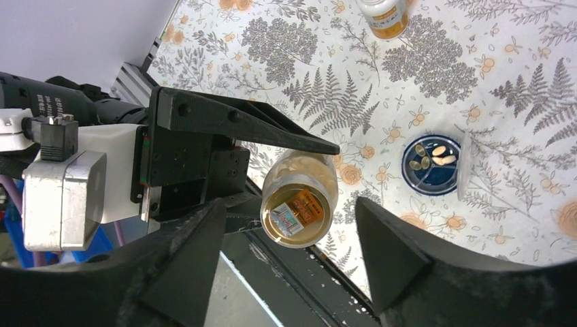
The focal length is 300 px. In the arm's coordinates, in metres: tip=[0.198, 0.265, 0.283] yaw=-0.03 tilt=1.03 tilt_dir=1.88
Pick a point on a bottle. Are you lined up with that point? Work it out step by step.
Bottle: pixel (381, 17)
Going straight down, the gripper lands at: (301, 201)
Error right in the picture ≈ 0.005 m
Error up in the picture ≈ 0.206 m
Picture right, in the arm's axes = (cos(yaw), sin(yaw)) = (cos(-0.03), sin(-0.03)) = (1.000, -0.030)
Picture up, in the arm's axes = (-sin(yaw), cos(yaw)) = (0.030, 1.000)
Move = error right × picture right + error up × picture up = 0.005 × (1.000, -0.030) + 0.206 × (0.030, 1.000) = (0.011, 0.206) m
Target = tip + move = (0.198, 0.265) + (0.011, 0.206) = (0.209, 0.471) m
Length of the move = √(0.011² + 0.206²) = 0.206 m
Lined up (within 0.02 m)? 0.206 ≥ 0.02, so no
